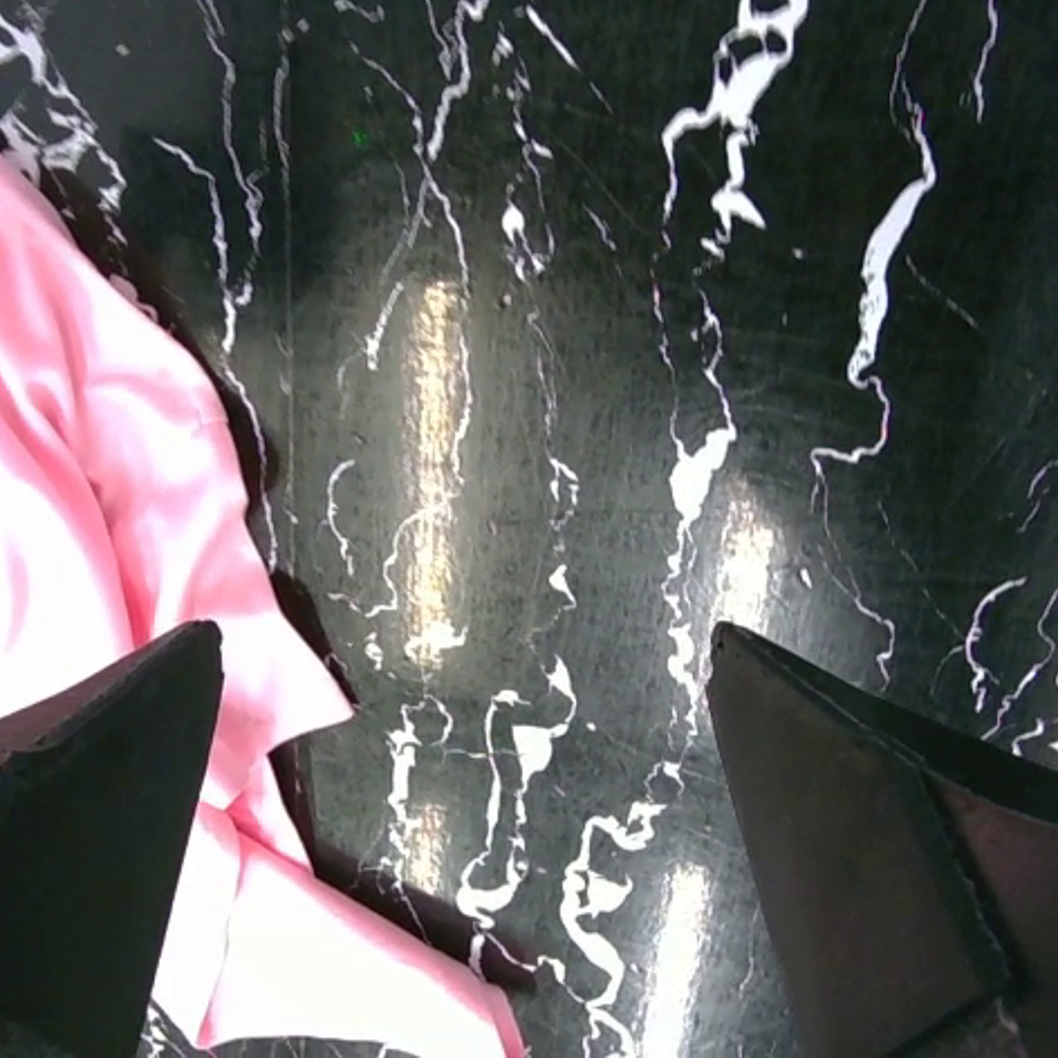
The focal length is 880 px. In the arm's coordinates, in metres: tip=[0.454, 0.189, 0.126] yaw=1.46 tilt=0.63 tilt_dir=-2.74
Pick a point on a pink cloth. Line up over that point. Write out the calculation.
Pink cloth: at (48, 518)
Going straight down, the gripper lands at: (596, 472)
Error right in the picture ≈ -0.171 m
Error up in the picture ≈ -0.020 m
Picture right, in the arm's axes = (cos(yaw), sin(yaw)) = (cos(1.46), sin(1.46)) = (0.111, 0.994)
Picture up, in the arm's axes = (-sin(yaw), cos(yaw)) = (-0.994, 0.111)
Move = error right * picture right + error up * picture up = -0.171 * (0.111, 0.994) + (-0.020) * (-0.994, 0.111) = (0.001, -0.172) m
New position = tip + move = (0.454, 0.189) + (0.001, -0.172) = (0.455, 0.017) m
Length of the move = sqrt(0.001^2 + (-0.172)^2) = 0.172 m
Lined up before the move (within 0.02 m)? 0.172 >= 0.02, so no
